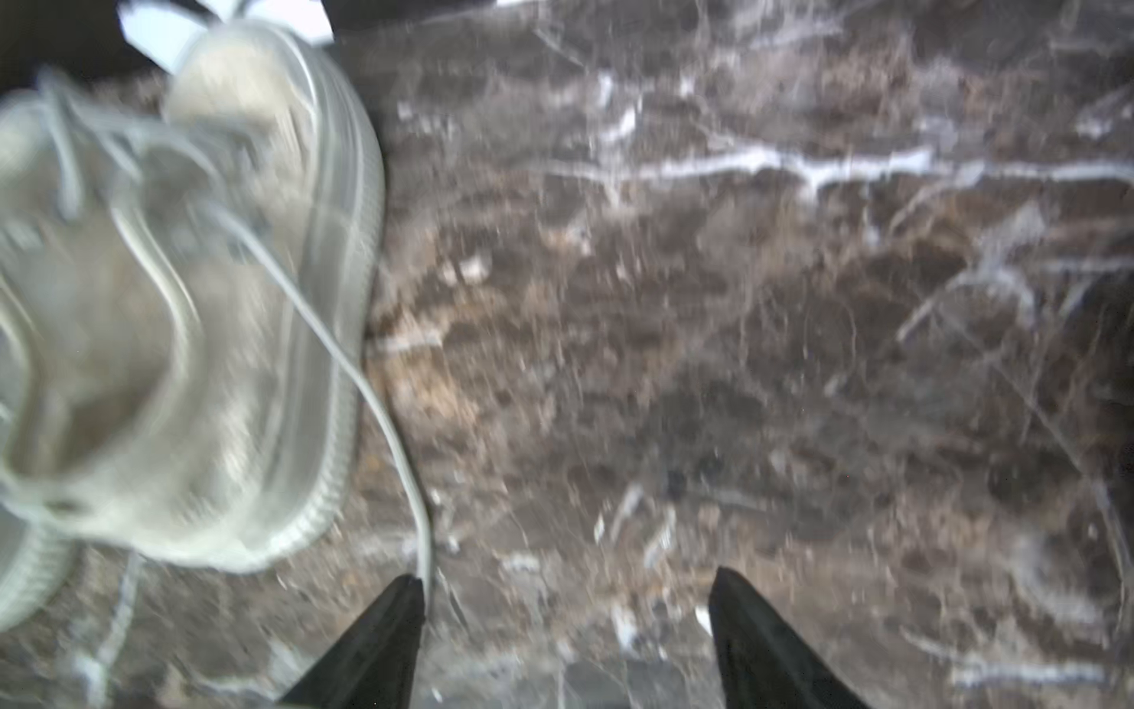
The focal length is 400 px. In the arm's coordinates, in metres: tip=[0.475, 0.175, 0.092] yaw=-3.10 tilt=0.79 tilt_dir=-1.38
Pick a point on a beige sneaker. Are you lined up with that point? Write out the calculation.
Beige sneaker: at (184, 307)
Where the gripper would land, going straight down: (588, 554)
Offset right in the picture ≈ -0.125 m
Offset up in the picture ≈ 0.075 m
Picture right, in the arm's axes = (cos(yaw), sin(yaw)) = (cos(-3.10), sin(-3.10)) = (-0.999, -0.042)
Picture up, in the arm's axes = (-sin(yaw), cos(yaw)) = (0.042, -0.999)
Move = offset right * picture right + offset up * picture up = -0.125 * (-0.999, -0.042) + 0.075 * (0.042, -0.999) = (0.128, -0.070) m
New position = tip + move = (0.475, 0.175) + (0.128, -0.070) = (0.603, 0.105) m
Length of the move = sqrt(0.128^2 + (-0.070)^2) = 0.146 m
Lined up (within 0.02 m)? 0.146 >= 0.02, so no
